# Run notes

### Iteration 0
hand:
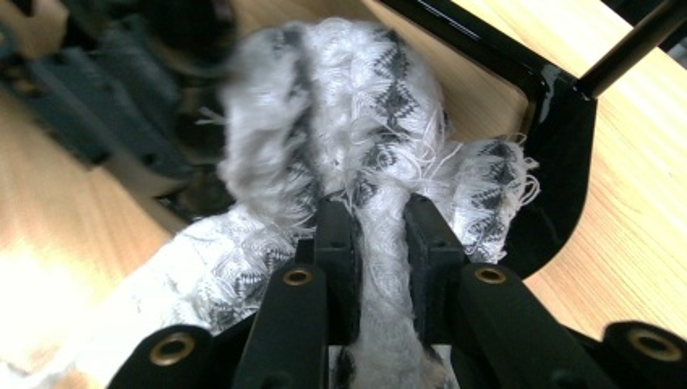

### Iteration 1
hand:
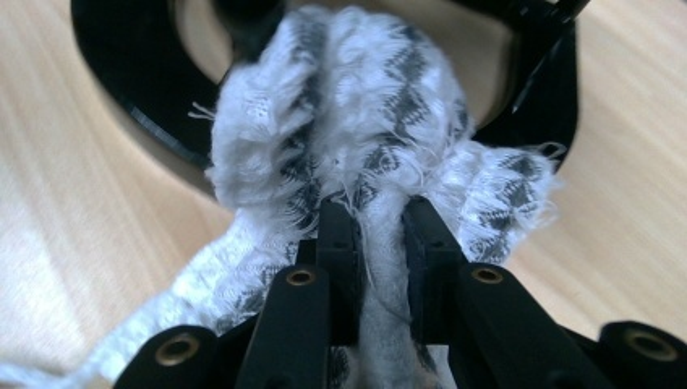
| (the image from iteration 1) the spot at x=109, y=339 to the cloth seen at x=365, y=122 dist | 0.10 m. |
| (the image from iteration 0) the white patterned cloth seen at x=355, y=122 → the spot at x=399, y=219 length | 0.03 m. |
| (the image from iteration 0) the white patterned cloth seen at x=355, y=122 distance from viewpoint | 0.09 m. |
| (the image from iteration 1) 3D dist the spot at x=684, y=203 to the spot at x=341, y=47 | 0.22 m. |
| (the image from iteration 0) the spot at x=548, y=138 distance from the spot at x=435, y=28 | 0.10 m. |
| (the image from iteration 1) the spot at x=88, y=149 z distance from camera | 0.13 m. |
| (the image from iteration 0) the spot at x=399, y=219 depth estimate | 0.09 m. |
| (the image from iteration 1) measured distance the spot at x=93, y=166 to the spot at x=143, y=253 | 0.04 m. |
